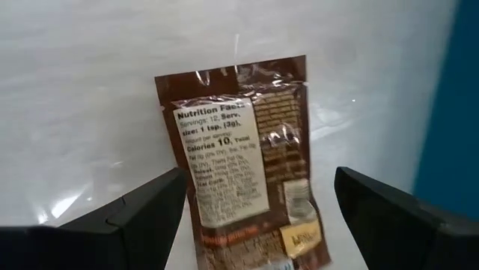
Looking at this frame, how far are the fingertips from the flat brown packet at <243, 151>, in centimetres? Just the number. 2.2
